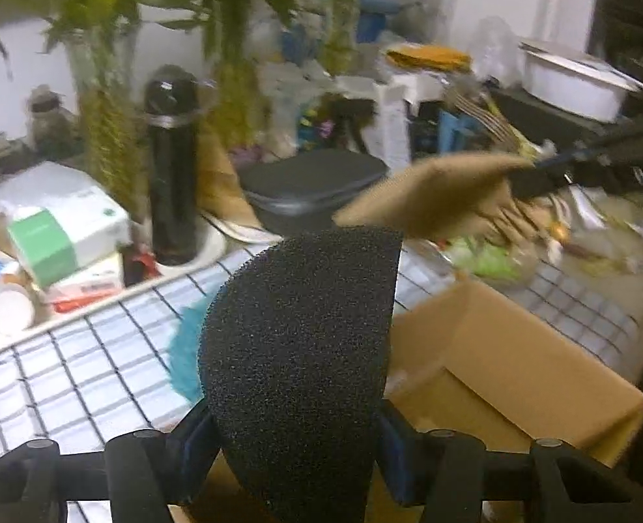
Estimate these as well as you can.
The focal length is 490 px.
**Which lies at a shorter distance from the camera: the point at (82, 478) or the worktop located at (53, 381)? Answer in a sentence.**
That would be the point at (82, 478).

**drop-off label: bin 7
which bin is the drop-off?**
The drop-off is bin 7.

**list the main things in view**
black foam piece, cardboard box, black flask, checked cloth, plants in glass vases, black lidded container, green and white box

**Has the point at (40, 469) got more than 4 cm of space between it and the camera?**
yes

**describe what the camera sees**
A gripper holds a piece of black foam over a cluttered table with a checked cloth and a cardboard box, while another arm holds something tan in the background.

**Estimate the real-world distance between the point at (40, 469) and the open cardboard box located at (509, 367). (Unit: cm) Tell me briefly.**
Close to 32.7 cm.

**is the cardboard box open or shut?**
open

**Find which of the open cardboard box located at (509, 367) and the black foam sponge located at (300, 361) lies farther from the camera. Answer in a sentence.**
The open cardboard box lies farther out.

